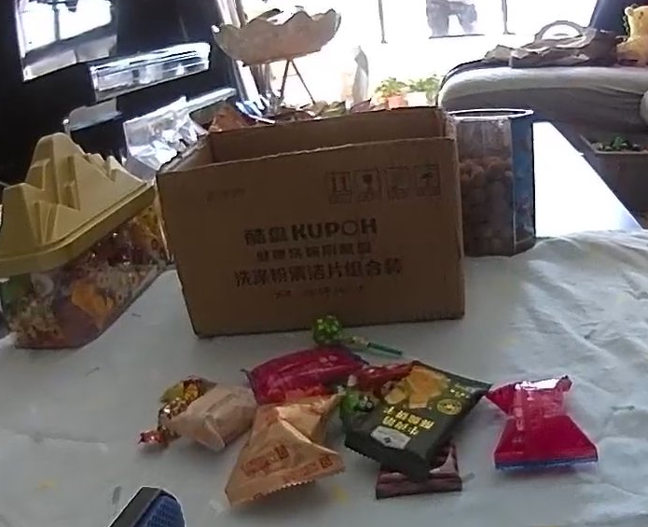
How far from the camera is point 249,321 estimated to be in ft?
1.57

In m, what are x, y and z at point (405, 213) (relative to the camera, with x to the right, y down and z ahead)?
(0.059, -0.037, 0.418)

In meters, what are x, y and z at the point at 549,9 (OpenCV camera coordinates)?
(1.621, -1.973, 3.825)

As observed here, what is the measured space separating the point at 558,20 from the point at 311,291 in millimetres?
3757

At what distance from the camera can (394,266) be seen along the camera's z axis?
43.8cm

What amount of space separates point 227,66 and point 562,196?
2369 millimetres

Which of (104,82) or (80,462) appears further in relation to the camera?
(104,82)

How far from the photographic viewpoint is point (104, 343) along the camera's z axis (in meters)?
0.52

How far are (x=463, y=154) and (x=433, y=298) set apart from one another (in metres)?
0.17

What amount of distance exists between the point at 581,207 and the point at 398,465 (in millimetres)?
509

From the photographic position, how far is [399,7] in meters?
4.18

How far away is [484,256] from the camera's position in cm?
55.7

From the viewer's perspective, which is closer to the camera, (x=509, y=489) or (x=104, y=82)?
(x=509, y=489)

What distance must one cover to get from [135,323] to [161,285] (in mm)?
87

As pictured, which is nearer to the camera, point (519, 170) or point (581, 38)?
point (519, 170)

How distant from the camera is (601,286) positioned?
0.47m

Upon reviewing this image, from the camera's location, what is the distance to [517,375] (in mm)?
369

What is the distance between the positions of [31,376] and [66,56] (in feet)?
6.39

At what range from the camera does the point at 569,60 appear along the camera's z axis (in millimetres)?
2070

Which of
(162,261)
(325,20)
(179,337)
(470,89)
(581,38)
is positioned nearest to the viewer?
(179,337)

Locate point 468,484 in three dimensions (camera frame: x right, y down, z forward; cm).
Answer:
(7.6, 11.8, 28.5)

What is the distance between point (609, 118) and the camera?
6.003 feet

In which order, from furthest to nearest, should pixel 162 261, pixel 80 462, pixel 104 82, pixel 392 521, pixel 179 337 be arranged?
pixel 104 82 > pixel 162 261 > pixel 179 337 > pixel 80 462 > pixel 392 521
